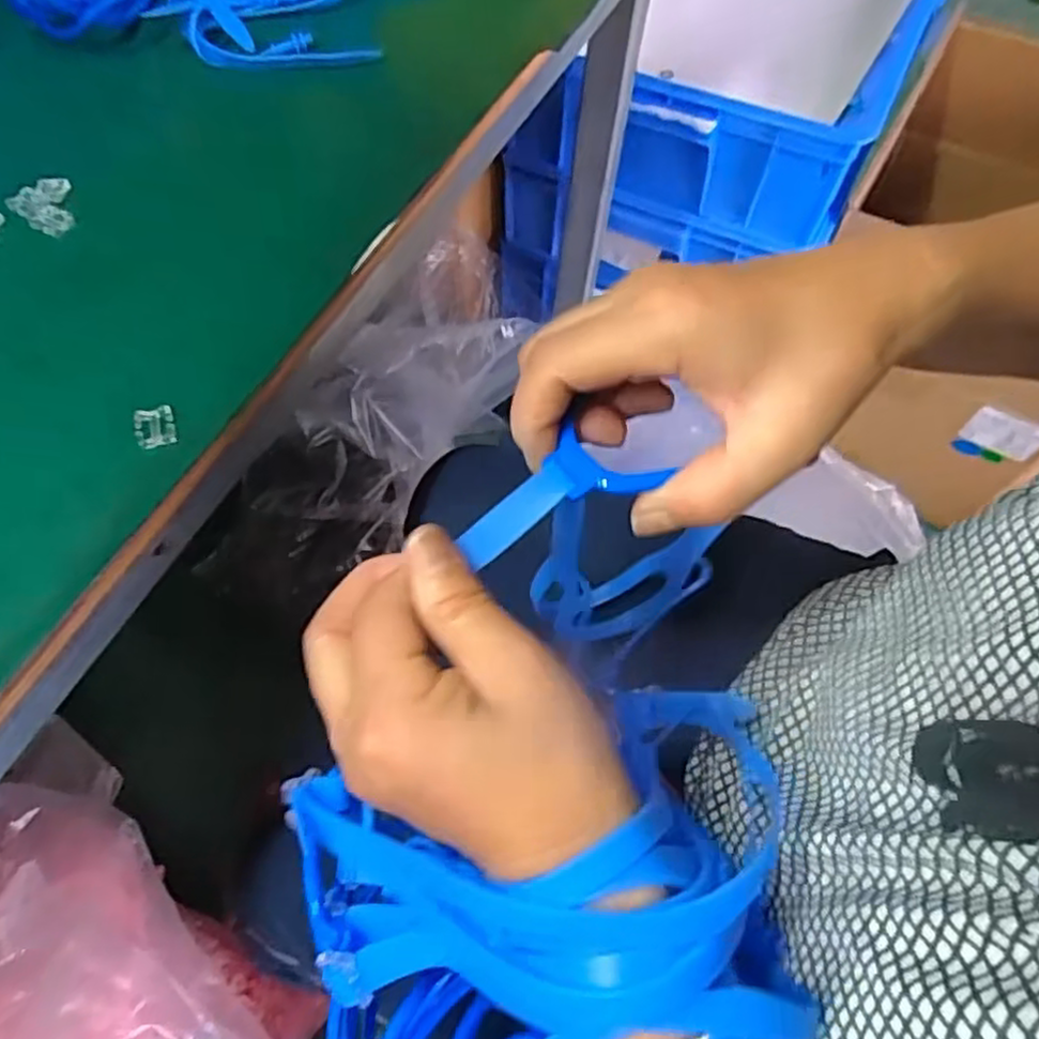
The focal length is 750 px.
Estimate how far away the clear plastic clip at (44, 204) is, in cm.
41.2
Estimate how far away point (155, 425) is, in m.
0.335
